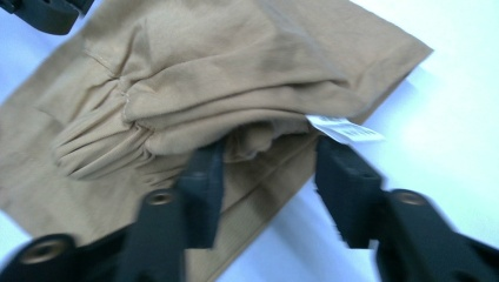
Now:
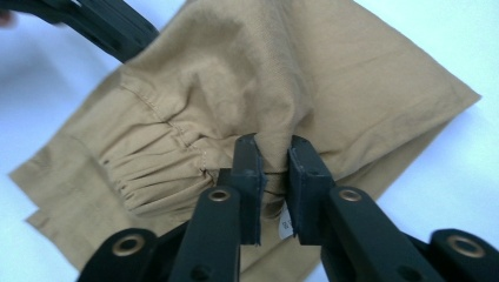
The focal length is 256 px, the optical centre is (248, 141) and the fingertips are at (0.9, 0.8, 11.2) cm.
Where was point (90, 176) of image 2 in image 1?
[46, 146]
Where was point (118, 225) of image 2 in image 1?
[77, 192]
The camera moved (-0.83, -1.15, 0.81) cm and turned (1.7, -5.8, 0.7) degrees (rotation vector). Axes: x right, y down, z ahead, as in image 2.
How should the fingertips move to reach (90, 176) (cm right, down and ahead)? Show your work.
Same point in image 1: (46, 146)
Lens distortion: small
Corrected for the turn = (46, 146) rotated by (-1.7, 5.8, -0.7) degrees = (85, 155)
Disparity in y = 155 - 176 = -21 px
Pixels from centre = 155 - 141 = 14 px
Depth = (focal length · move down - pixels from centre · move ahead) / disparity = (256 · (-1.15) - 14 · 0.81) / (-21) = (-294.4 - 11.34) / (-21) = -305.74 / (-21) = 14.6 cm
Right of the camera = (x - centre x) · depth / focal length = (90 - 248) · 14.6 / 256 = -9.0 cm
Down from the camera = (y - centre y) · depth / focal length = (176 - 141) · 14.6 / 256 = 2.0 cm
From the fingertips = (right, down, depth) - fingertips = (-9.0, 2.0, 14.6) - (0.9, 0.8, 11.2) = (-9.9, 1.2, 3.4) cm
Would the fingertips close on that exact spot? no
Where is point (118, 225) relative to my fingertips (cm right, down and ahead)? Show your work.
Same point in image 1: (77, 192)
Lens distortion: small
Corrected for the turn = (77, 192) rotated by (-1.7, 5.8, -0.7) degrees = (112, 199)
Disparity in y = 199 - 225 = -26 px
Pixels from centre = 199 - 141 = 58 px
Depth = (focal length · move down - pixels from centre · move ahead) / disparity = (256 · (-1.15) - 58 · 0.81) / (-26) = (-294.4 - 46.98) / (-26) = -341.38 / (-26) = 13.1 cm
Right of the camera = (x - centre x) · depth / focal length = (118 - 248) · 13.1 / 256 = -6.7 cm
Down from the camera = (y - centre y) · depth / focal length = (225 - 141) · 13.1 / 256 = 4.3 cm
From the fingertips = (right, down, depth) - fingertips = (-6.7, 4.3, 13.1) - (0.9, 0.8, 11.2) = (-7.6, 3.5, 1.9) cm
Would the fingertips close on that exact spot? no
